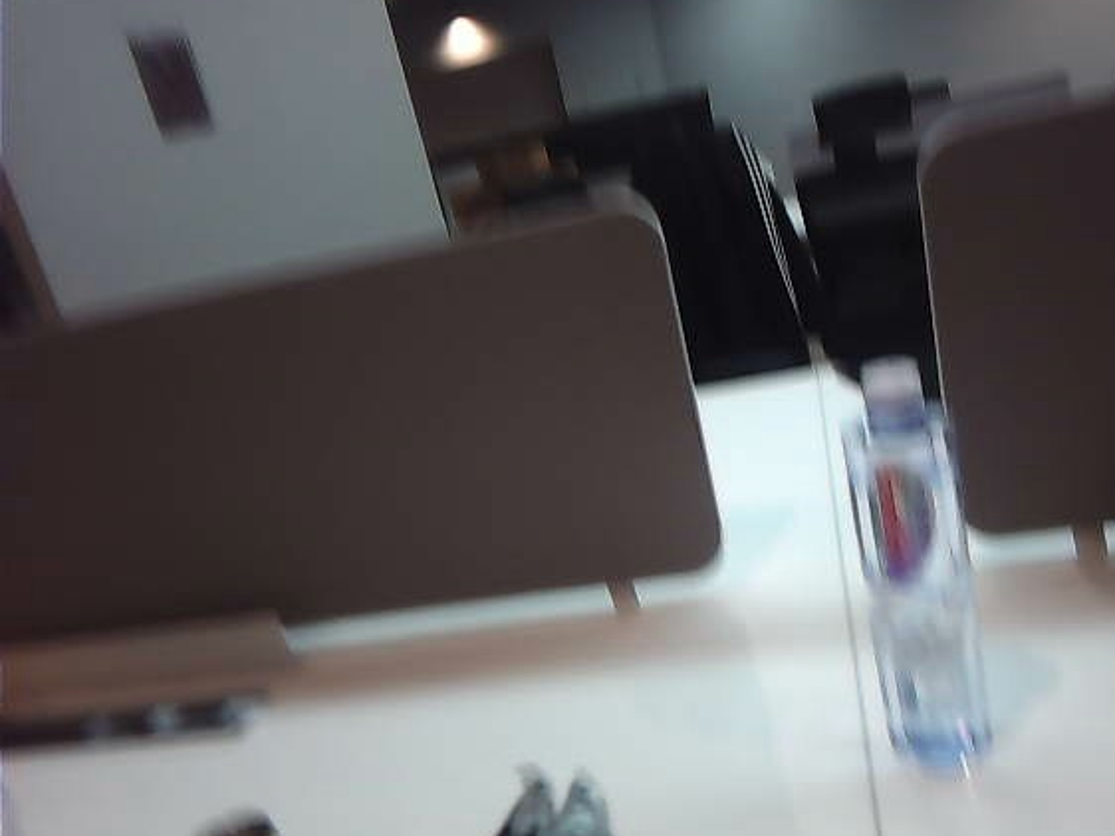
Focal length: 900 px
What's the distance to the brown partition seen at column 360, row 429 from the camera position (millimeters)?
The depth is 796 mm.
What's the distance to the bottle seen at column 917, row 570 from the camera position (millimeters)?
The depth is 516 mm.
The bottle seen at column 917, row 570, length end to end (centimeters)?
My estimate is 25.1 cm.
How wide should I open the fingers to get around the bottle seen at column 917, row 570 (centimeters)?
Something like 5.9 cm.
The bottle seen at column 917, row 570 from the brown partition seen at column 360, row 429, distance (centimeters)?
Around 50.1 cm, point to point.
